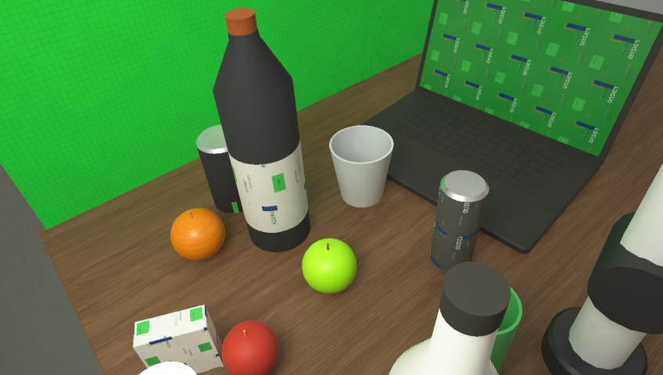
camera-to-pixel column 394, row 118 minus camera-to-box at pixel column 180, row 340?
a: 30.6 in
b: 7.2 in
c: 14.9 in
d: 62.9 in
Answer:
c
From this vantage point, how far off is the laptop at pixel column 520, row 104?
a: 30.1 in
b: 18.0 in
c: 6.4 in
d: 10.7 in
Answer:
a
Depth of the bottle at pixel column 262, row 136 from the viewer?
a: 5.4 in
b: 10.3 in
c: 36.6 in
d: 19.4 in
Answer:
d
